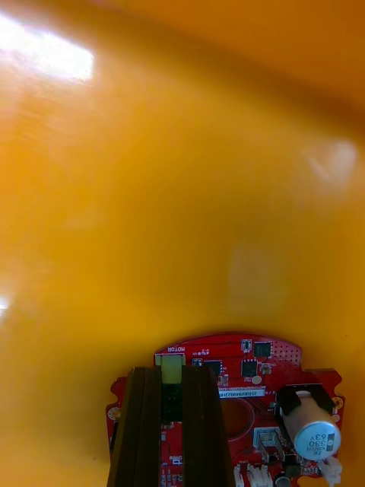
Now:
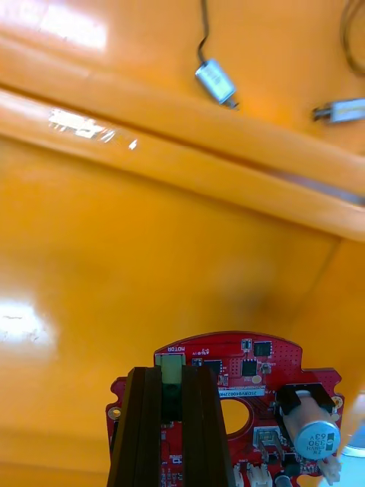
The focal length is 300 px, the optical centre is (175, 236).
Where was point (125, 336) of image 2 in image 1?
[59, 373]
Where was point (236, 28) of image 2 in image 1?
out of view
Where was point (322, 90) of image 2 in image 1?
out of view
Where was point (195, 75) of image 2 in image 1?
out of view
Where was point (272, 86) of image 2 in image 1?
out of view
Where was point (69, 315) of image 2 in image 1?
out of view
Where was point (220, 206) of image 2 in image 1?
[252, 104]
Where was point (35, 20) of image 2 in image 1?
out of view
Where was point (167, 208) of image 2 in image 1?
[135, 103]
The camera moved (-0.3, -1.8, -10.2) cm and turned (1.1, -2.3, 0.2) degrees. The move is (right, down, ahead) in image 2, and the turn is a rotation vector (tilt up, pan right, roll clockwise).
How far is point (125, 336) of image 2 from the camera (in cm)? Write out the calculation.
In image 1: (59, 373)
Lens distortion: small
Without the rotation = (59, 373) rotated by (-1.1, 2.3, -0.2) degrees = (72, 378)
Disparity in x = 72 - 125 = -53 px
Pixels from centre = 72 - 175 = -103 px
Depth = (focal length * move right - pixels from centre * move ahead) / disparity = (300 * (-0.3) - (-103) * (-10.2)) / (-53) = (-90 - 1050.6) / (-53) = -1140.6 / (-53) = 21.5 cm
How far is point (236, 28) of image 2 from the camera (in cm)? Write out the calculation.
In image 1: out of view, so can't triangulate
Depth by eye: about 15.5 cm
